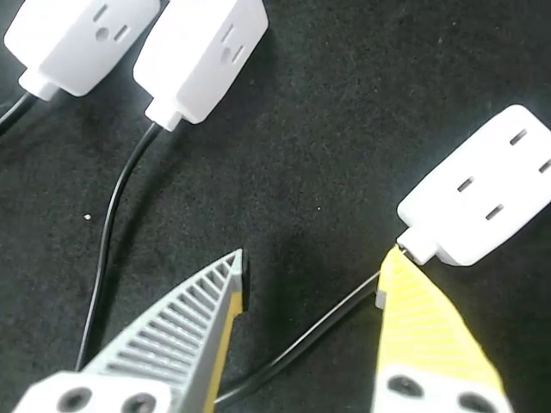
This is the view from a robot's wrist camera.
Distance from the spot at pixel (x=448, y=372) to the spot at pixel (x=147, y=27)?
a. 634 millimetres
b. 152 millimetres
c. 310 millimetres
b
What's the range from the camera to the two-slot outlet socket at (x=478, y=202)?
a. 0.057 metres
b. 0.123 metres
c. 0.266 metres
b
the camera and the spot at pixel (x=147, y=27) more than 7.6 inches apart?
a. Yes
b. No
b
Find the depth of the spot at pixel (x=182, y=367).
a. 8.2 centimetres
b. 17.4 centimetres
a
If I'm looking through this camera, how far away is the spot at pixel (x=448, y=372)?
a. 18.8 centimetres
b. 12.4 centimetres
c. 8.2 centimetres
c
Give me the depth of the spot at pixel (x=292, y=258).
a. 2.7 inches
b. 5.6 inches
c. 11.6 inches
b
